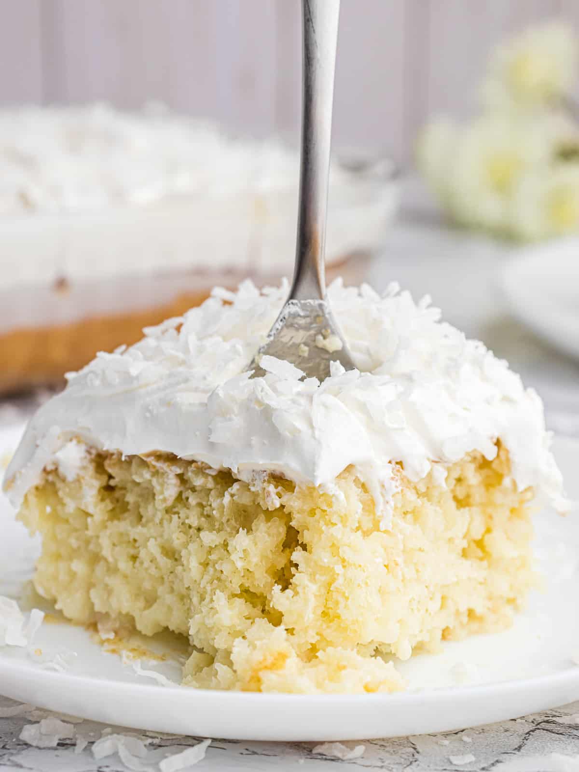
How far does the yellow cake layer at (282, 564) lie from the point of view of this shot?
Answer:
12.1 inches
